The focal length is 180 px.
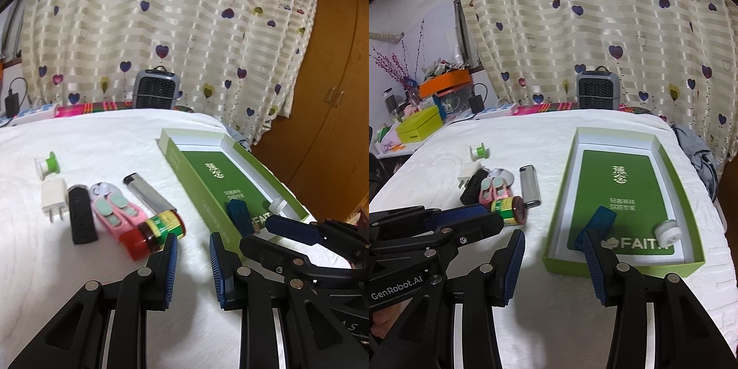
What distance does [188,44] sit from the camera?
574mm

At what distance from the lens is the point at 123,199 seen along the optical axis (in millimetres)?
175

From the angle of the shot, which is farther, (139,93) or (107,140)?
(139,93)

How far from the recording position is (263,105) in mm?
815

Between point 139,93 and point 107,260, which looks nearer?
point 107,260

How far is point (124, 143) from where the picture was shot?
0.963 feet

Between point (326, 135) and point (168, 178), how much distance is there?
0.869 m

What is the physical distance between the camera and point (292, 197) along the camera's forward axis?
0.235 metres

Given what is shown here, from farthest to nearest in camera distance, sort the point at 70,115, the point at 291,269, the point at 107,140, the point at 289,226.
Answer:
the point at 70,115 → the point at 107,140 → the point at 289,226 → the point at 291,269

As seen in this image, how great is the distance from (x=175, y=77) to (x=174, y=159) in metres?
0.273

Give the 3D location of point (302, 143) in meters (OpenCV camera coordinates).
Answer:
(0.644, -0.232, 0.779)

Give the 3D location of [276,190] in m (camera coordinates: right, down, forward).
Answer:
(0.153, 0.008, 0.263)

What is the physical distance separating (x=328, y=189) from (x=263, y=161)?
0.466 m

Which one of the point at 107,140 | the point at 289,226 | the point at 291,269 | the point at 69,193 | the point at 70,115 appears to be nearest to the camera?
the point at 291,269

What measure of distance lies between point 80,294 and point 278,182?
0.290m

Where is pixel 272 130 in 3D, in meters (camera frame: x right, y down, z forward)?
(0.541, -0.341, 0.945)

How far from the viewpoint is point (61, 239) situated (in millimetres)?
139

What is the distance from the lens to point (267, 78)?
2.326 feet

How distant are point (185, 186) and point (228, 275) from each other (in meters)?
0.170

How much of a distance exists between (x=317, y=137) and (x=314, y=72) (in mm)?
379

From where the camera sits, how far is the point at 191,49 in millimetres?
596

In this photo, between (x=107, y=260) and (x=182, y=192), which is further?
(x=182, y=192)

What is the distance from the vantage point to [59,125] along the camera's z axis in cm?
29.4
